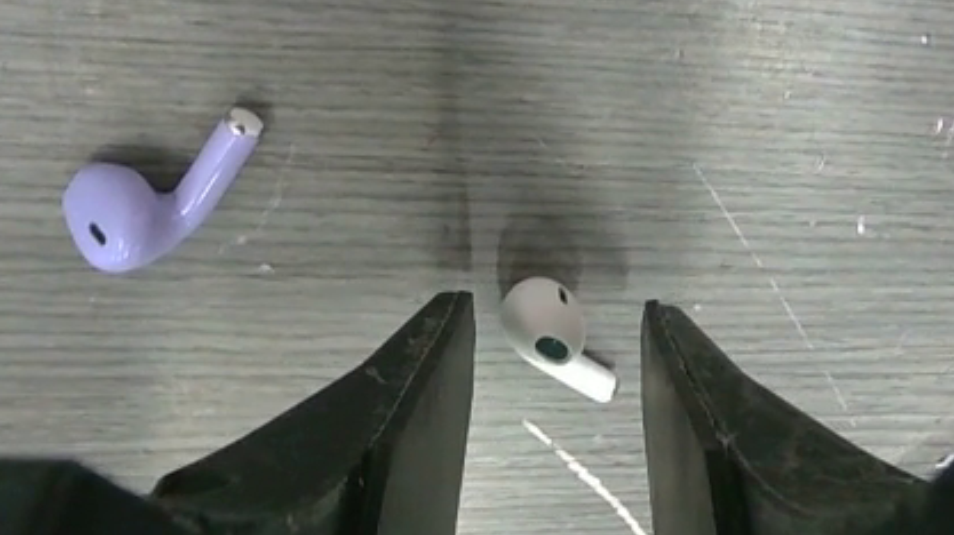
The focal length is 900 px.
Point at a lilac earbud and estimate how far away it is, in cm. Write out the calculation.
Position in the image: (124, 222)
Endpoints: (72, 231), (241, 166)
Size in pixels = sqrt((241 - 72)^2 + (231 - 166)^2) = 181 px
Real size ≈ 2.6 cm
Distance = focal length * real size / size in pixels = 900 * 2.6 / 181 = 12.9 cm
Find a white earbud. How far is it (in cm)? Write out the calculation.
Position in the image: (543, 318)
Endpoints: (528, 360), (583, 332)
Size in pixels = sqrt((583 - 528)^2 + (360 - 332)^2) = 62 px
Real size ≈ 1.1 cm
Distance = focal length * real size / size in pixels = 900 * 1.1 / 62 = 16.0 cm
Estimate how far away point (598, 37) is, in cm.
13.7
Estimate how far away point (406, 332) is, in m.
0.123
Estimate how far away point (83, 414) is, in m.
0.160
